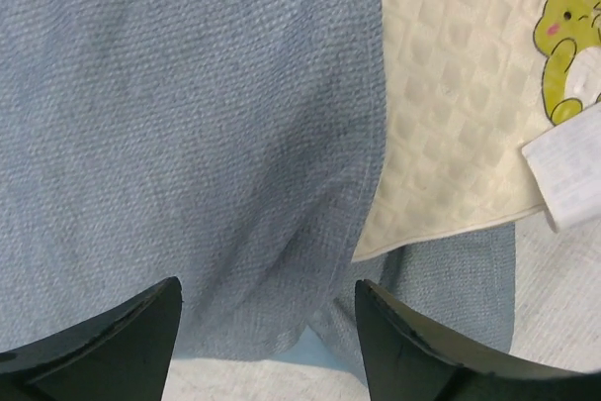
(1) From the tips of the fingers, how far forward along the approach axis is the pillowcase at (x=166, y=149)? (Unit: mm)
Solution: 59
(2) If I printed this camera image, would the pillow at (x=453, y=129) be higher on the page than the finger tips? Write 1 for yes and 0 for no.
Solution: 1
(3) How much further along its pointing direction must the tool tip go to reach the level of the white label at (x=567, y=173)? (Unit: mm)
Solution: 46
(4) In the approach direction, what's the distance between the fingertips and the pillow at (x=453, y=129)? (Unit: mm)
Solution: 61
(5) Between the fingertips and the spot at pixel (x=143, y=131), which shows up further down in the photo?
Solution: the fingertips
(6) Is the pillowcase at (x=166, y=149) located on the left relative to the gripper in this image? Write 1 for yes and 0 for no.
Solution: 1
